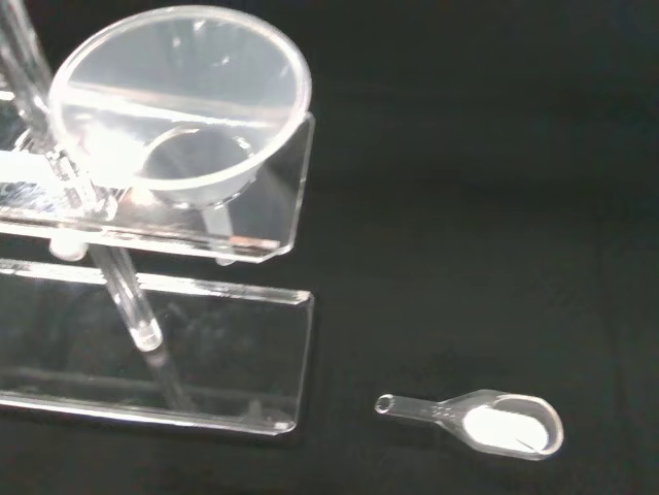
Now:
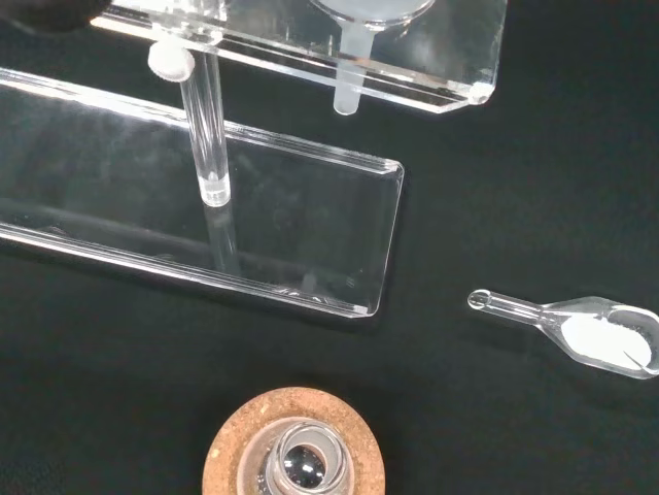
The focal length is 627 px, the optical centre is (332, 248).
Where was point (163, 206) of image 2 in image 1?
[105, 356]
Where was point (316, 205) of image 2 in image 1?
[239, 338]
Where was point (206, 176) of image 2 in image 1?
[135, 326]
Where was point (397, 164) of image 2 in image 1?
[309, 294]
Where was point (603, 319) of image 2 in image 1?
[496, 409]
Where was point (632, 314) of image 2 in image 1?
[518, 401]
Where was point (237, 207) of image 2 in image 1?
[171, 348]
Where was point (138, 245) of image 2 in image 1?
[83, 393]
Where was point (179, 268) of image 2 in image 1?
[120, 409]
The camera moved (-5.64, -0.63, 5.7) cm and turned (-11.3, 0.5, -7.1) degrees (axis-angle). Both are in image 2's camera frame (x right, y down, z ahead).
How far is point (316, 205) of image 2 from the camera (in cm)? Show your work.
Same point in image 1: (239, 338)
Lens distortion: small
Without the rotation = (239, 338) rotated by (11.3, -0.5, 7.1) degrees = (231, 202)
Shift in x = 231 − 316 = -85 px
Pixels from centre = 231 − 332 = -101 px
Depth = (focal length × move right − pixels from centre × move ahead) ÷ shift = (627 × (-5.64) − (-101) × 5.7) ÷ (-85) = (-3536.28 − (-575.7)) ÷ (-85) = -2960.58 ÷ (-85) = 34.8 cm
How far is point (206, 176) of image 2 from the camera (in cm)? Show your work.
Same point in image 1: (135, 326)
Lens distortion: small
Without the rotation = (135, 326) rotated by (11.3, -0.5, 7.1) degrees = (129, 177)
Shift in x = 129 − 206 = -77 px
Pixels from centre = 129 − 332 = -203 px
Depth = (focal length × move right − pixels from centre × move ahead) ÷ shift = (627 × (-5.64) − (-203) × 5.7) ÷ (-77) = (-3536.28 − (-1157.1)) ÷ (-77) = -2379.18 ÷ (-77) = 30.9 cm
